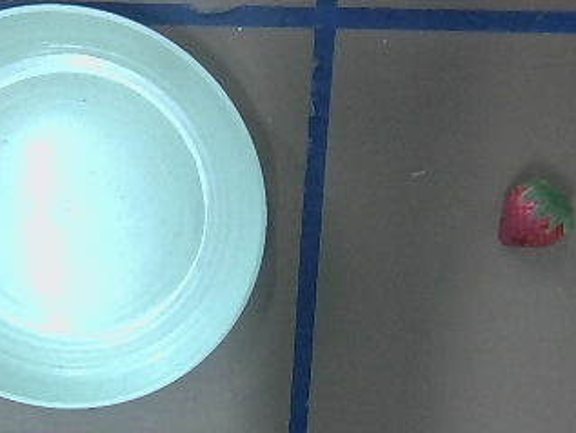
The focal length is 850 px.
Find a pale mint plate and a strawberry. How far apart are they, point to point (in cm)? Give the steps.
Pale mint plate: at (60, 190), depth ≈ 42.2 cm
Strawberry: at (538, 213), depth ≈ 39.5 cm
Difference in the image plane ≈ 22.7 cm
Depth difference = 42.2 - 39.5 = 2.7 cm
Straight-line distance = √(difference in the image plane² + depth difference²) = √(22.7² + 2.7²) = 22.9 cm
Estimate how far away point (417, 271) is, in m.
0.434
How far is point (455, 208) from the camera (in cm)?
42.4
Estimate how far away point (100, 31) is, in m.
0.389
